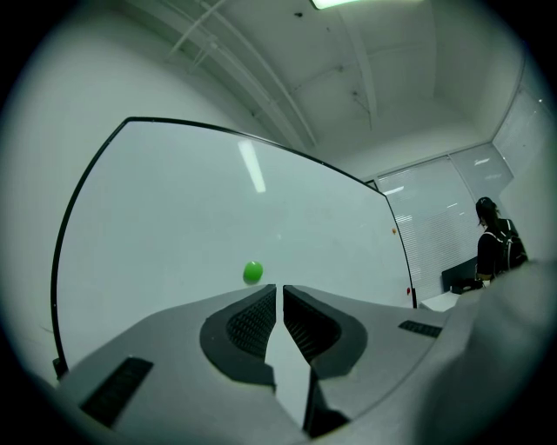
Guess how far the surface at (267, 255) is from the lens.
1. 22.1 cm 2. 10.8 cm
1
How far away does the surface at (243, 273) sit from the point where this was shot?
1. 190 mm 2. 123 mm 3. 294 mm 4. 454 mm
1
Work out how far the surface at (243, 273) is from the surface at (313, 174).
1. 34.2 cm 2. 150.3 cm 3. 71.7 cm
1
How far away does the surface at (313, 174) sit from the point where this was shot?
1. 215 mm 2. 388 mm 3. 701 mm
2
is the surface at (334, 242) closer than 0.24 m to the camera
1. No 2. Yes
1
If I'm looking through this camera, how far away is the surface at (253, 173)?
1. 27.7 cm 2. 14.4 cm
1
